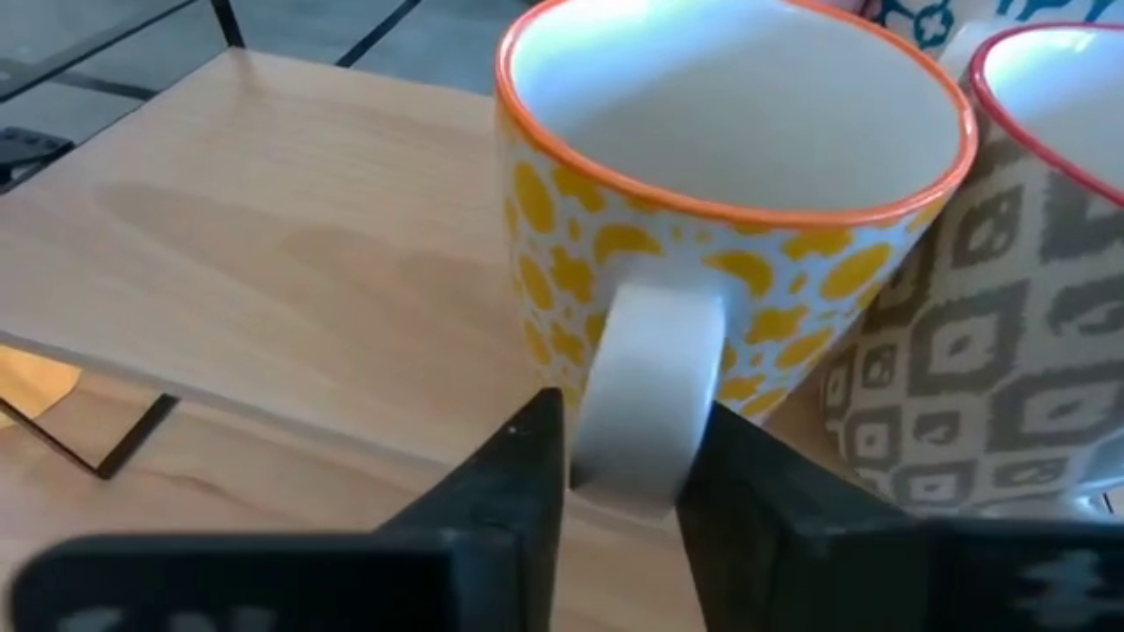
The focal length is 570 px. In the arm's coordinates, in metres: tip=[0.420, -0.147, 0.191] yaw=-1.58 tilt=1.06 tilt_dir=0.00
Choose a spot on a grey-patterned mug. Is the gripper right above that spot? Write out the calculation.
Grey-patterned mug: at (984, 301)
Going straight down, the gripper lands at: (616, 414)
Offset right in the picture ≈ 0.070 m
Offset up in the picture ≈ 0.015 m
Picture right, in the arm's axes = (cos(yaw), sin(yaw)) = (cos(-1.58), sin(-1.58)) = (-0.009, -1.000)
Picture up, in the arm's axes = (-sin(yaw), cos(yaw)) = (1.000, -0.009)
Move = offset right * picture right + offset up * picture up = 0.070 * (-0.009, -1.000) + 0.015 * (1.000, -0.009) = (0.014, -0.070) m
New position = tip + move = (0.420, -0.147) + (0.014, -0.070) = (0.434, -0.217) m
Distance to move = sqrt(0.014^2 + (-0.070)^2) = 0.071 m
Lined up (within 0.02 m)? 0.071 >= 0.02, so no
